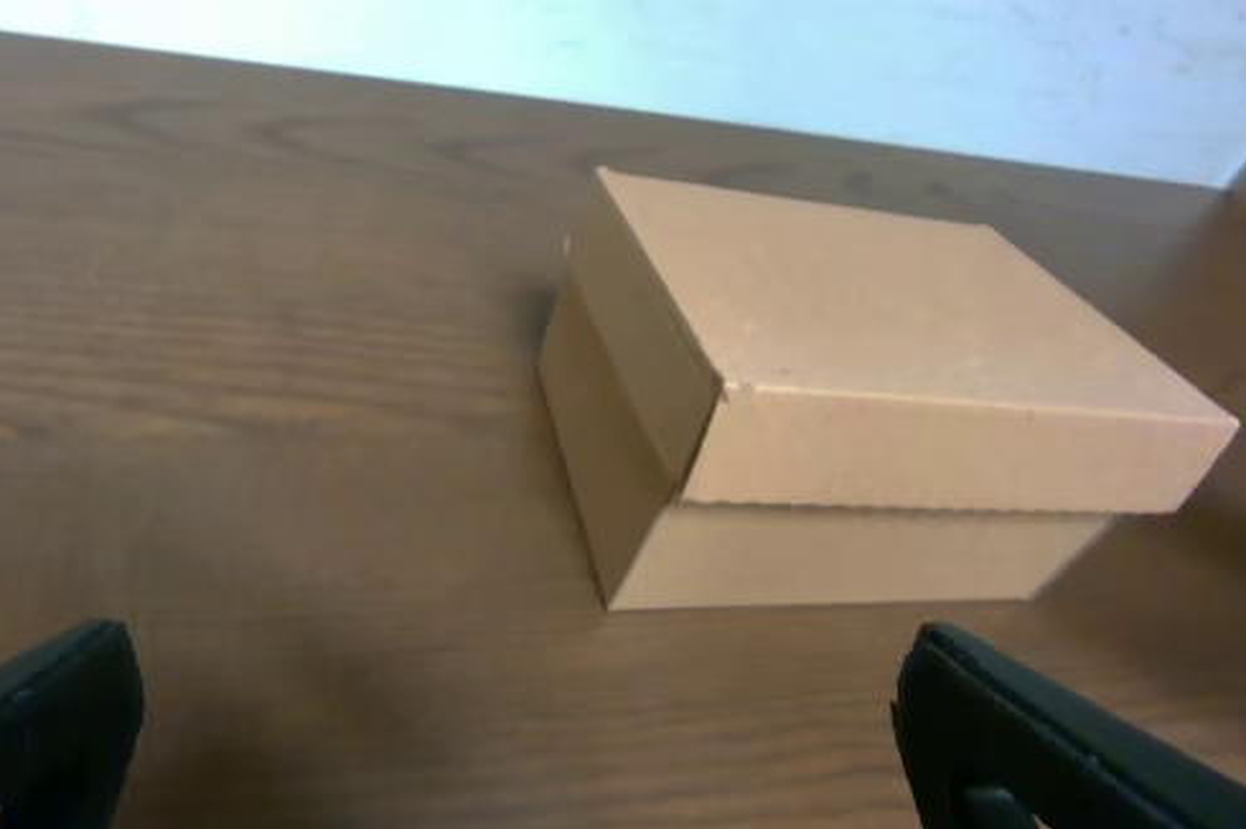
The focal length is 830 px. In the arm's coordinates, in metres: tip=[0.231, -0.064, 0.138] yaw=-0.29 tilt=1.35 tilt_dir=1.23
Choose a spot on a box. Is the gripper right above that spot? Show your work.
Box: at (865, 423)
Where the gripper would land: below the picture
Error right in the picture: about 0.115 m
Error up in the picture: about 0.121 m
Picture right, in the arm's axes = (cos(yaw), sin(yaw)) = (cos(-0.29), sin(-0.29)) = (0.958, -0.286)
Picture up, in the arm's axes = (-sin(yaw), cos(yaw)) = (0.286, 0.958)
Move = error right * picture right + error up * picture up = 0.115 * (0.958, -0.286) + 0.121 * (0.286, 0.958) = (0.145, 0.083) m
Target = tip + move = (0.231, -0.064) + (0.145, 0.083) = (0.376, 0.019) m
Distance to move = sqrt(0.145^2 + 0.083^2) = 0.167 m
Lined up (within 0.02 m)? 0.167 >= 0.02, so no
